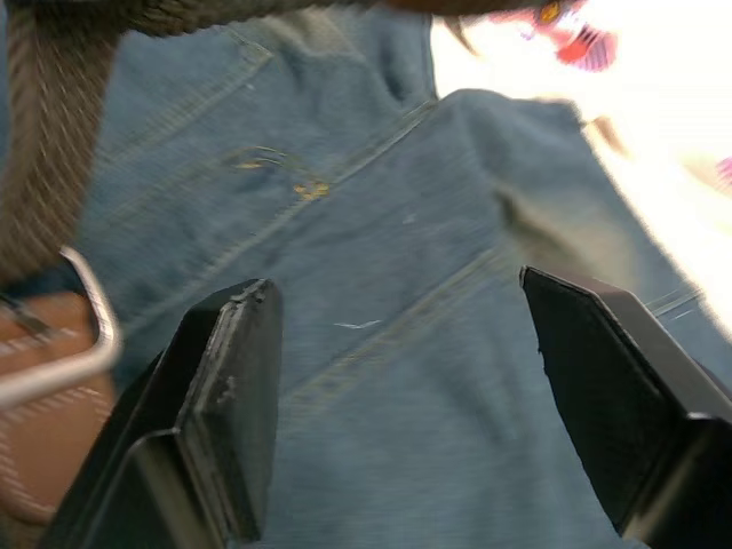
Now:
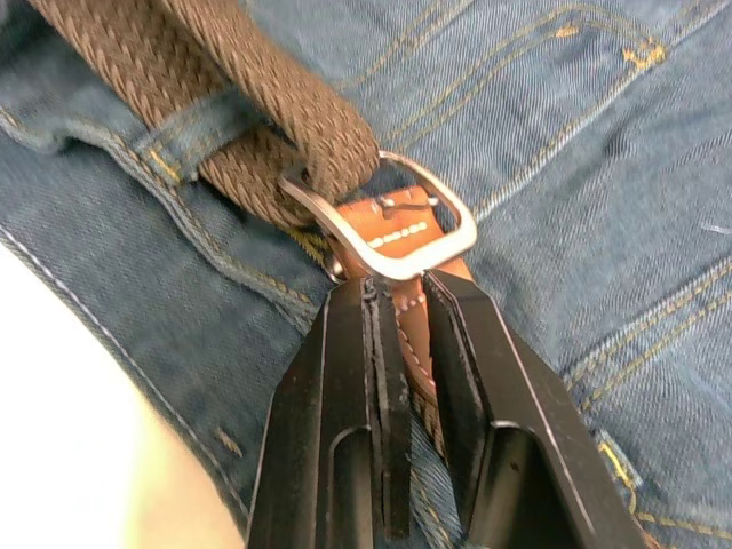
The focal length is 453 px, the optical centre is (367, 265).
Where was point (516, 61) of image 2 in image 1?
[200, 188]
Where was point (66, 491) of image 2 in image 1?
out of view
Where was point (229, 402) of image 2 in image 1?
out of view
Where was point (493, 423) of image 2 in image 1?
on the gripper
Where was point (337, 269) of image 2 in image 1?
out of view
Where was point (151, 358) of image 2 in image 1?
out of view
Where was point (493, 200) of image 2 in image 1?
[155, 308]
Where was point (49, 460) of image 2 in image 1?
out of view
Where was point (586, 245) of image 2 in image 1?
hidden
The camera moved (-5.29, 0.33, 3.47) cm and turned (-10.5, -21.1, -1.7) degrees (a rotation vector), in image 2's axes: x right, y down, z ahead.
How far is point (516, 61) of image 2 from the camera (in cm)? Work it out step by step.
Match in image 1: (200, 188)
Lens distortion: small
Without the rotation = (200, 188) rotated by (10.5, 21.1, 1.7) degrees = (374, 103)
Disparity in x = 374 − 516 = -142 px
Pixels from centre = 374 − 367 = 7 px
Depth = (focal length × move right − pixels from centre × move ahead) ÷ disparity = (453 × (-5.29) − 7 × 3.47) ÷ (-142) = (-2396.37 − 24.29) ÷ (-142) = -2420.66 ÷ (-142) = 17.0 cm
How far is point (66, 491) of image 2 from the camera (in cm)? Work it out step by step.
Match in image 1: out of view, so can't triangulate
Estimated depth ≈ 10.7 cm
